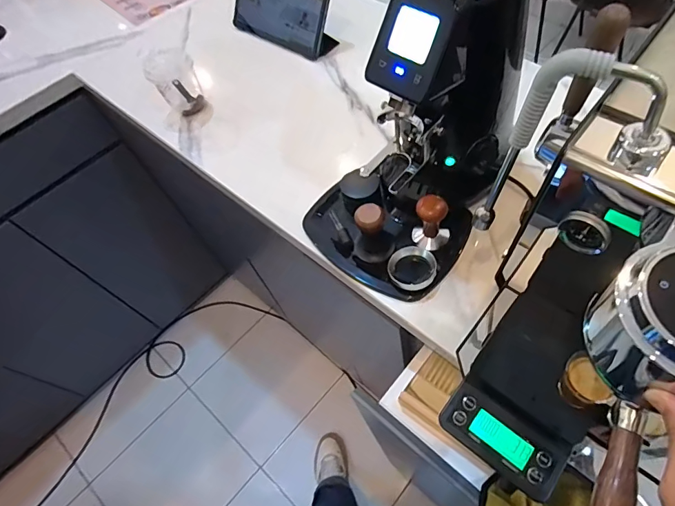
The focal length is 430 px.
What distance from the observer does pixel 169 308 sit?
163.6 centimetres

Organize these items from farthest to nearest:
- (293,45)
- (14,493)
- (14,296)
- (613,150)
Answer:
1. (14,493)
2. (14,296)
3. (293,45)
4. (613,150)

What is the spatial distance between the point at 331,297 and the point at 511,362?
114.0 cm

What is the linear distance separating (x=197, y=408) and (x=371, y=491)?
64.8cm

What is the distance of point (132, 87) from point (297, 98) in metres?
0.409

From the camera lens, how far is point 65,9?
46.31 inches

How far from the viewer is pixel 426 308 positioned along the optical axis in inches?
23.78

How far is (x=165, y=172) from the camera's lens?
4.317 feet

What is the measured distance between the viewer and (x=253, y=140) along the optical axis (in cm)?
85.6

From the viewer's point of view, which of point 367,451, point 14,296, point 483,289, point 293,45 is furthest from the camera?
point 367,451

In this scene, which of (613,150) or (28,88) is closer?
(613,150)

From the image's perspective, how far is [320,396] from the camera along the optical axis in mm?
1485

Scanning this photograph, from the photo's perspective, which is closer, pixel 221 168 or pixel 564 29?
pixel 221 168

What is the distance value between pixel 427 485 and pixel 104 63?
1.384 m

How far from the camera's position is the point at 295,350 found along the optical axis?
1580mm

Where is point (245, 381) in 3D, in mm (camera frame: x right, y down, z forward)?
(-311, 447, 1579)

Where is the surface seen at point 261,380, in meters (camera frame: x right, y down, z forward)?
(-0.252, 0.442, 1.562)

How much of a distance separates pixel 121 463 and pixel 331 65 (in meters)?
1.374

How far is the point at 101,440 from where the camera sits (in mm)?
1517

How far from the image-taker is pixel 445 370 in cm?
64.4

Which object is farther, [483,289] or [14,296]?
[14,296]

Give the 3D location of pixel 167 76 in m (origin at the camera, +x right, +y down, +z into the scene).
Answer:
(-0.305, -0.325, 0.832)

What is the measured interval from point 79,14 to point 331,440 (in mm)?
1356
